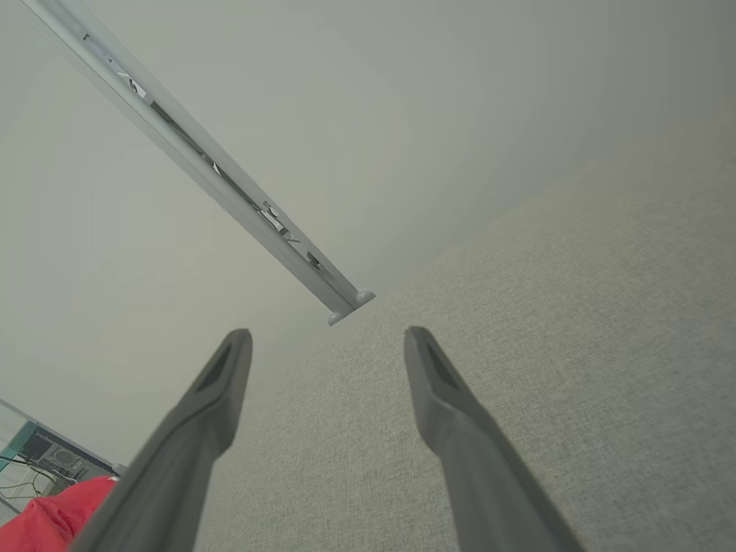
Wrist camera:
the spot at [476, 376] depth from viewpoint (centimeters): 24.6
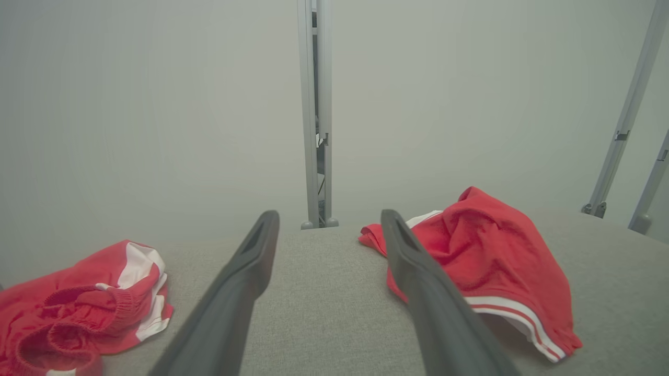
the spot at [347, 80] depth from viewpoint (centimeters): 65.1
